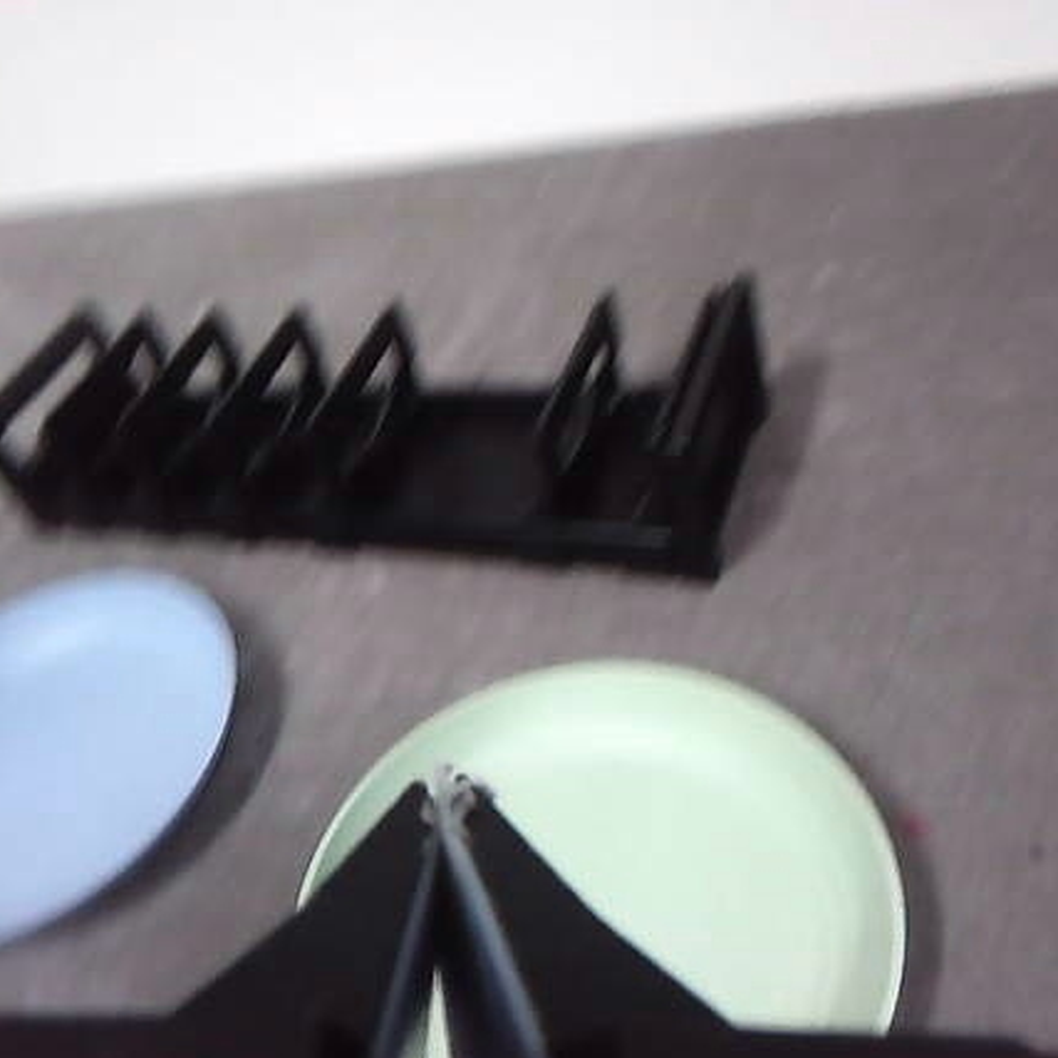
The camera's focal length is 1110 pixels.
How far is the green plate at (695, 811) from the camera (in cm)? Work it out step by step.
True size ≈ 19.4 cm
Opposite edges: (388, 754), (903, 899)
Size in pixels = sqrt((903 - 388)^2 + (899 - 754)^2) = 535 px
Distance from the camera = focal length * true size / size in pixels = 1110 * 19.4 / 535 = 40.3 cm
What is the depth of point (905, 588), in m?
0.443
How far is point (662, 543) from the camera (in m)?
0.472
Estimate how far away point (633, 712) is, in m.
0.427
